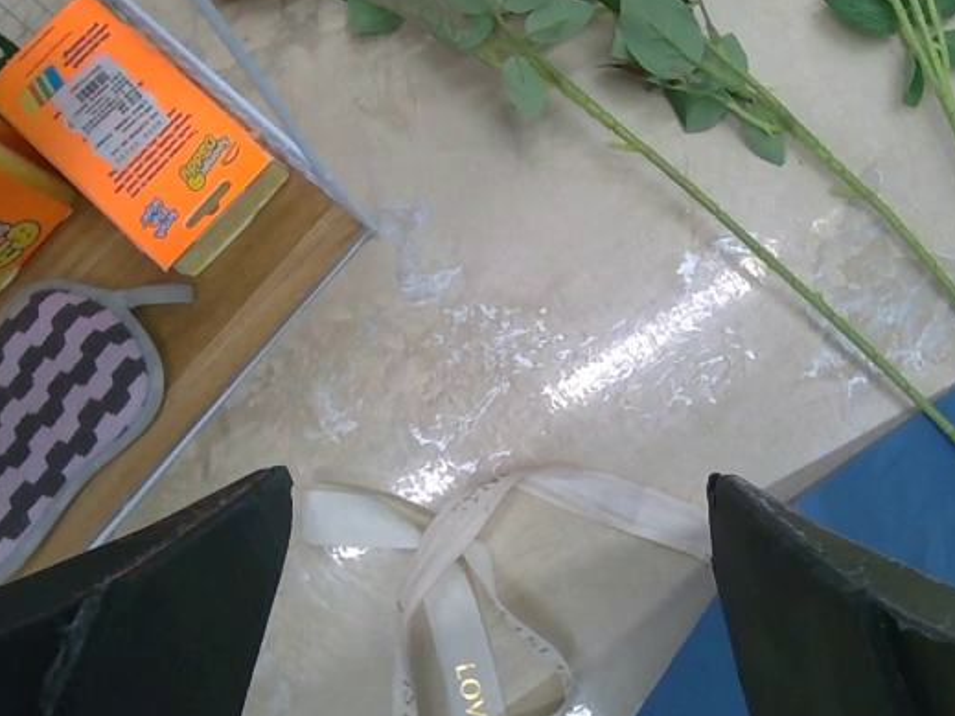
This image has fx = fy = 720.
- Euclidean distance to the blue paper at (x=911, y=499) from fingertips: 27.6 centimeters.
